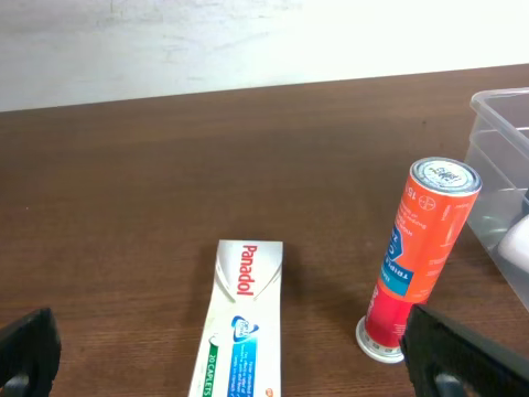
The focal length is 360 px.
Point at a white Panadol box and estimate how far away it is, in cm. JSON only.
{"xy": [237, 365], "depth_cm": 20.4}
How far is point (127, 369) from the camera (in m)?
0.237
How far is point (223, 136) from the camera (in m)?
0.472
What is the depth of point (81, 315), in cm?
27.3
